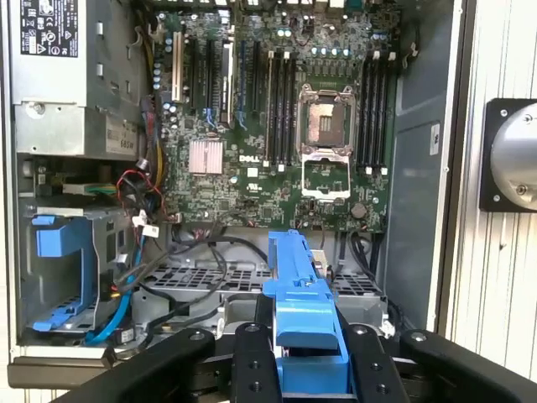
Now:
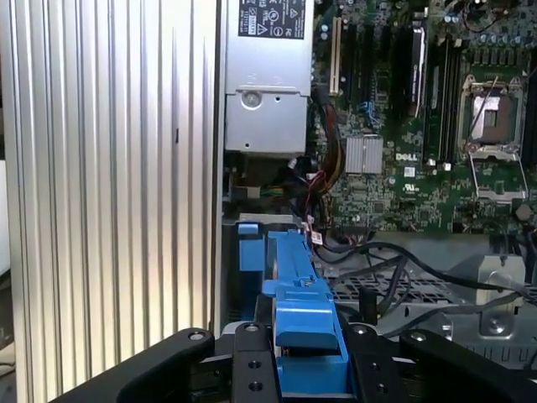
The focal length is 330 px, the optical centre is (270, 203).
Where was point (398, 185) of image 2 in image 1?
[243, 185]
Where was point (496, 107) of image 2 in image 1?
[330, 114]
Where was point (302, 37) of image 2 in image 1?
[76, 56]
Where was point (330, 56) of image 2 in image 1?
[172, 67]
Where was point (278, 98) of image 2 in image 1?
[59, 108]
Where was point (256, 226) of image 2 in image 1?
[52, 218]
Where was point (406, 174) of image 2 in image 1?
[249, 174]
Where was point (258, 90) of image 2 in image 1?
[40, 101]
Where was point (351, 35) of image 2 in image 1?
[193, 48]
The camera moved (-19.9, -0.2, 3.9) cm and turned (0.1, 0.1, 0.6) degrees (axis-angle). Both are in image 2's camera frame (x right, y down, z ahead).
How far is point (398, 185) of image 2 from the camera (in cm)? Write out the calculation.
Match in image 1: (243, 185)
Lens distortion: small
Corrected for the turn = (243, 185) rotated by (-0.1, -0.1, -0.6) degrees = (242, 186)
Shift in x = 242 - 398 = -156 px
Pixels from centre = 242 - 270 = -28 px
Depth = (focal length · move right - pixels from centre · move ahead) / shift = (330 · (-19.9) - (-28) · 3.9) / (-156) = (-6567 - (-109.2)) / (-156) = -6457.8 / (-156) = 41.4 cm
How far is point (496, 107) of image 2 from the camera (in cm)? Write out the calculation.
Match in image 1: (330, 114)
Lens distortion: small
Corrected for the turn = (330, 114) rotated by (-0.1, -0.1, -0.6) degrees = (328, 114)
Shift in x = 328 - 496 = -168 px
Pixels from centre = 328 - 270 = 58 px
Depth = (focal length · move right - pixels from centre · move ahead) / shift = (330 · (-19.9) - 58 · 3.9) / (-168) = (-6567 - 226.2) / (-168) = -6793.2 / (-168) = 40.4 cm
